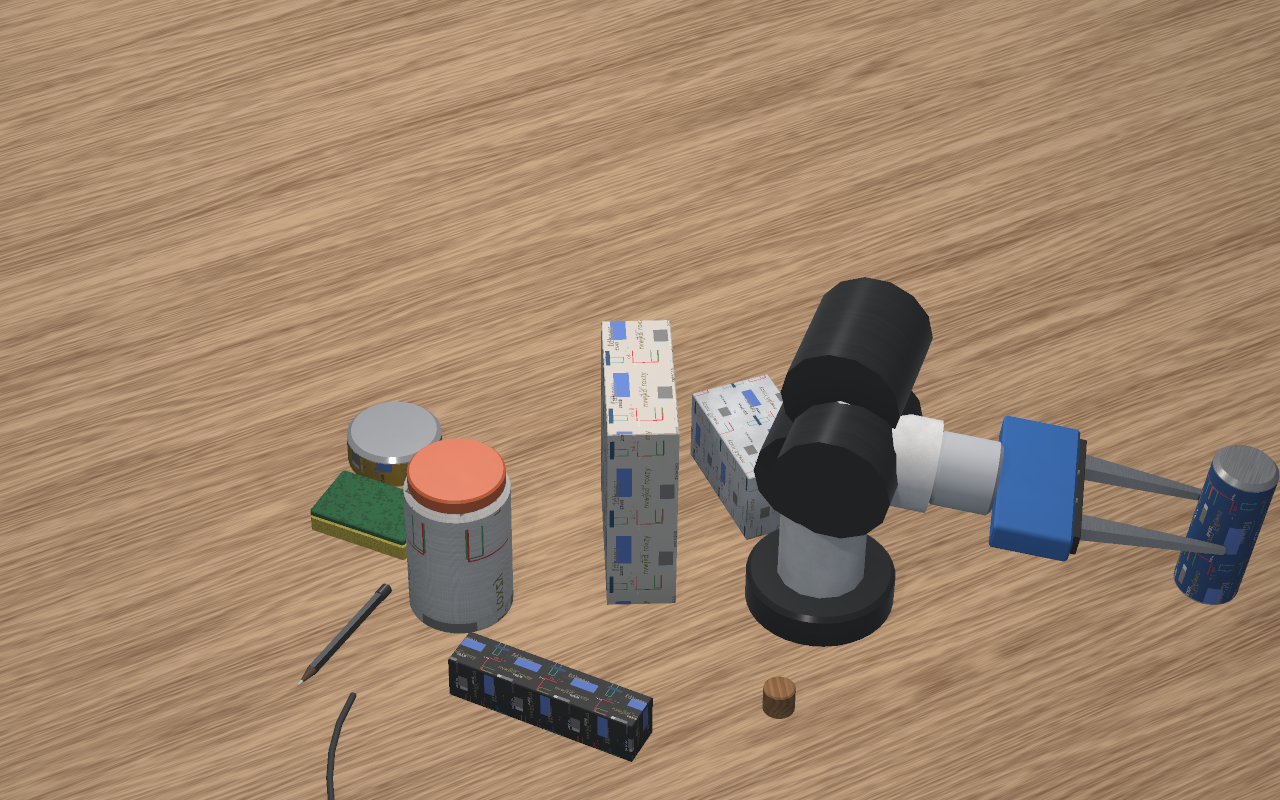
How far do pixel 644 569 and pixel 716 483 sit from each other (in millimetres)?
159

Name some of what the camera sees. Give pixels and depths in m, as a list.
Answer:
- cylinder [779,697]: 2.482 m
- can [1227,523]: 2.378 m

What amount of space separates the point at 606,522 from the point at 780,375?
1.132 ft

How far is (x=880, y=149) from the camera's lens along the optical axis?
3.121 m

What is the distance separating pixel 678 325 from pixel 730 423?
0.244 m

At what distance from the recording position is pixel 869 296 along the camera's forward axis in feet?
7.958

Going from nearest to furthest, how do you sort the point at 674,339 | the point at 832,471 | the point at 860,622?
1. the point at 832,471
2. the point at 860,622
3. the point at 674,339

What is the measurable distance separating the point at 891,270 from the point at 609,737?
0.703m

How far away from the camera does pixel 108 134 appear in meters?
3.129

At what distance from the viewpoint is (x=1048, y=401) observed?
2813mm

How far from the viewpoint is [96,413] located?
2.788 metres

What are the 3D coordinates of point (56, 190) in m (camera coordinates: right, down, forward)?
(-0.587, -0.211, 3.053)

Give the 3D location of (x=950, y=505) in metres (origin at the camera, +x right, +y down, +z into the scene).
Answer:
(0.246, 0.084, 2.410)

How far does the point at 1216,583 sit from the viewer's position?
242.0 centimetres

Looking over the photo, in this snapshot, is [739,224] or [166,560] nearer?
[166,560]

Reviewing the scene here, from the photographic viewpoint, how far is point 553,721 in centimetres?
247.4

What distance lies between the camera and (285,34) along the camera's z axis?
3275 mm

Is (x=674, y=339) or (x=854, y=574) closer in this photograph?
(x=854, y=574)
